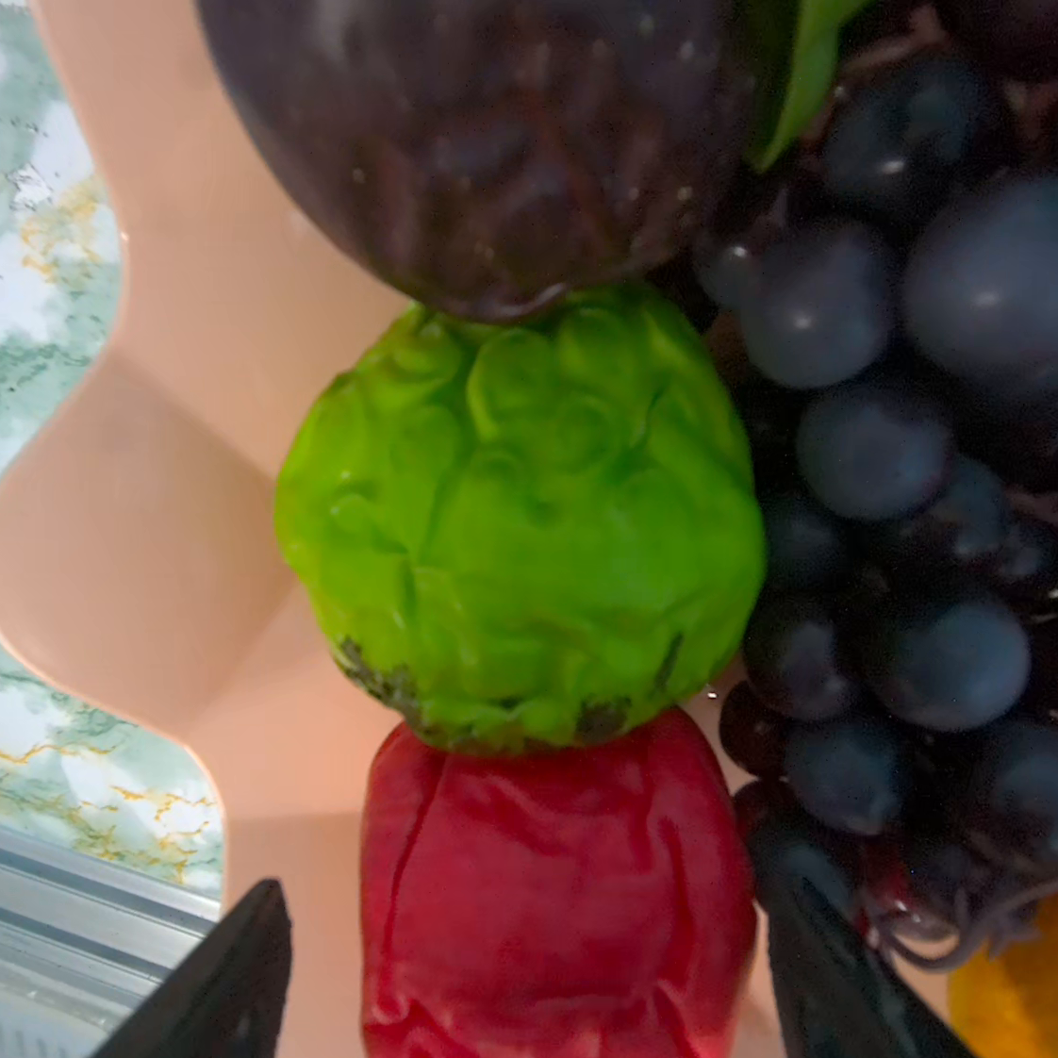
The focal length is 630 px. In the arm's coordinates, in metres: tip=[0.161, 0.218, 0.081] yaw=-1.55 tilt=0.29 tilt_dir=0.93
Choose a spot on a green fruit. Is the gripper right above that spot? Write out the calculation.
Green fruit: pixel (522, 539)
Where the gripper would land: (520, 909)
Error right in the picture ≈ 0.003 m
Error up in the picture ≈ 0.057 m
Picture right, in the arm's axes = (cos(yaw), sin(yaw)) = (cos(-1.55), sin(-1.55)) = (0.021, -1.000)
Picture up, in the arm's axes = (-sin(yaw), cos(yaw)) = (1.000, 0.021)
Move = error right × picture right + error up × picture up = 0.003 × (0.021, -1.000) + 0.057 × (1.000, 0.021) = (0.057, -0.002) m
Goal = tip + move = (0.161, 0.218) + (0.057, -0.002) = (0.218, 0.216) m
Length of the move = √(0.057² + (-0.002)²) = 0.057 m
Lined up (within 0.02 m)? 0.057 ≥ 0.02, so no
